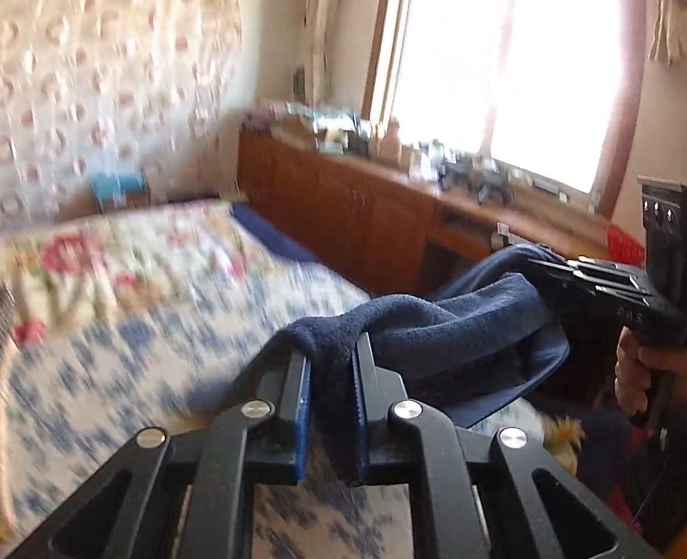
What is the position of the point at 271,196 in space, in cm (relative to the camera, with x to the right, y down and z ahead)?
(-44.8, -51.3, 207.0)

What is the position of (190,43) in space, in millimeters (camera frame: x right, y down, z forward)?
(-896, -1370, 1526)

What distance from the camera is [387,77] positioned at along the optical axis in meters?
1.81

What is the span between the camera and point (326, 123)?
1722mm

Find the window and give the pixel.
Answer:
(505, 50)

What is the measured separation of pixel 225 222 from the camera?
4.487ft

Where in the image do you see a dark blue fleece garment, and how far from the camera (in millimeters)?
[454,331], 150 millimeters

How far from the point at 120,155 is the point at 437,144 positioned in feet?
5.83

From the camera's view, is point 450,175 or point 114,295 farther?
point 450,175

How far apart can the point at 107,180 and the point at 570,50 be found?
8.409 ft

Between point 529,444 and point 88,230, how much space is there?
1.45m

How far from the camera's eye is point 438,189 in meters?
1.45

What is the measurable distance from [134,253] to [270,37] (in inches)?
70.19

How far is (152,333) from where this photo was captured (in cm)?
40.9

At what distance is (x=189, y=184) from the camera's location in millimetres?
2004

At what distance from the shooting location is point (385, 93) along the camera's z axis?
1.86 metres

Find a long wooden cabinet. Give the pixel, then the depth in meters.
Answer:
(348, 202), 1.659 meters

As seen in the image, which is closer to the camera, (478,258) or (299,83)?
(478,258)

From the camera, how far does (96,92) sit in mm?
1307

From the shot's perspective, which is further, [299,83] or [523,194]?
[299,83]

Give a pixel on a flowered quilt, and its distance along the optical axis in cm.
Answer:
(124, 263), 95.4 cm

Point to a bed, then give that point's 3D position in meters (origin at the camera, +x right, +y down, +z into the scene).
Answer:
[112,387], at (-0.262, 0.129, 0.318)
